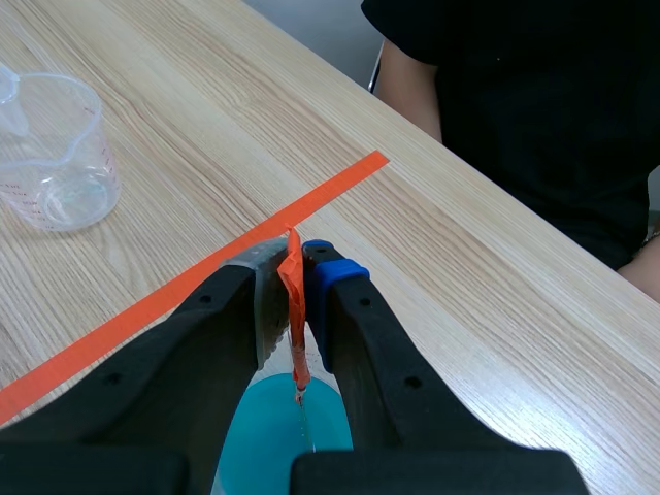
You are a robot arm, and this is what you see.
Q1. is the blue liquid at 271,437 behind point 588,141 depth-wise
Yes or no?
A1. no

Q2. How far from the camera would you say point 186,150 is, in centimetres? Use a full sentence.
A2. Relative to the camera, point 186,150 sits at a depth of 37.9 cm.

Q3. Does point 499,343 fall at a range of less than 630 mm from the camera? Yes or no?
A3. yes

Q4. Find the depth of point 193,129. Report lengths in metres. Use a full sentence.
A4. From the viewpoint of this photo, point 193,129 is 0.395 m away.

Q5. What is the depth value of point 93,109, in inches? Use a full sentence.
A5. From the lens, point 93,109 is about 11.3 in away.

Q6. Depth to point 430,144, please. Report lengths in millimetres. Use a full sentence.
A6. The distance between the lens and point 430,144 is 424 mm.

